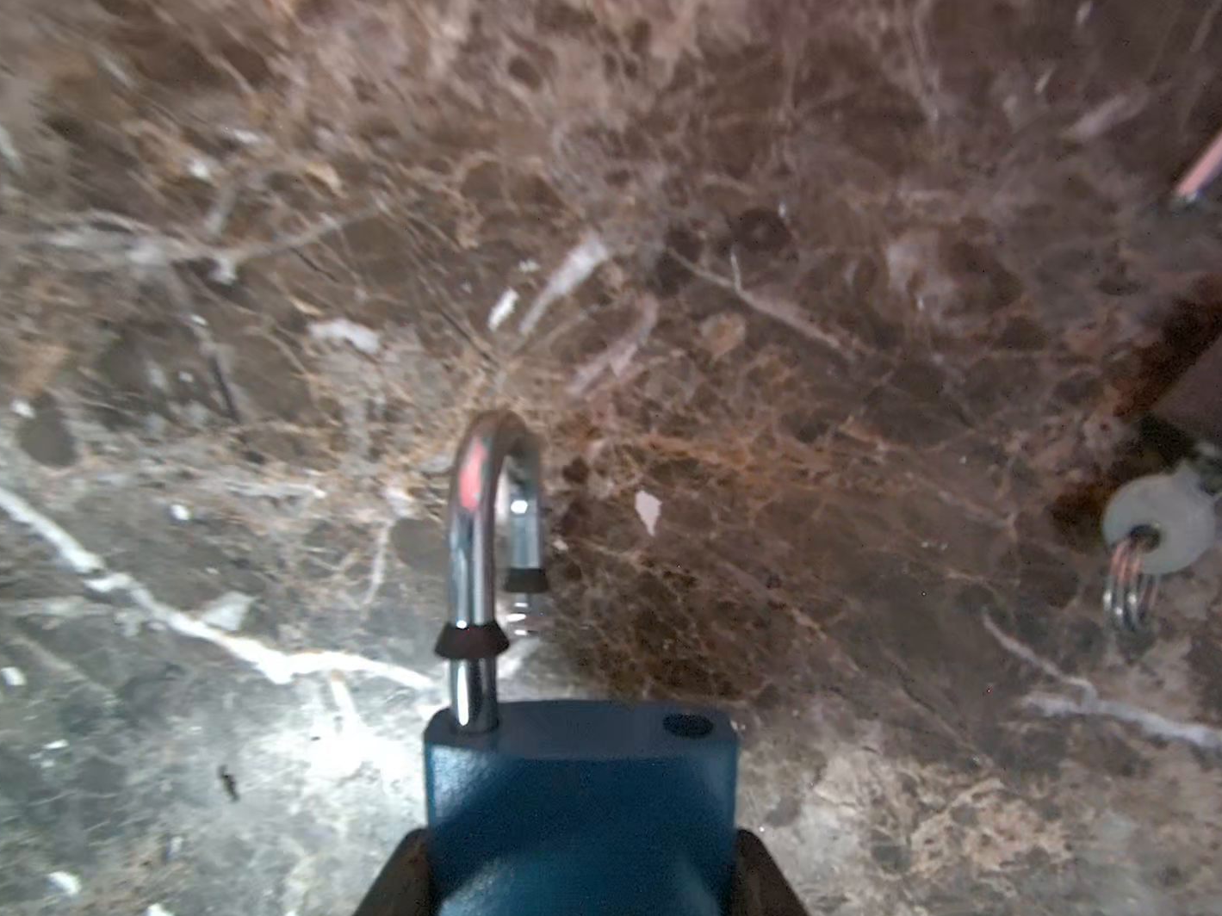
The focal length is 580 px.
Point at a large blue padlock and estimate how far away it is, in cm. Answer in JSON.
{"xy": [576, 795], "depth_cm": 7.8}
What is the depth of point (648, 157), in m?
0.11
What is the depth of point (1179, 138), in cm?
10.2
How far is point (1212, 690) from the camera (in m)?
0.11
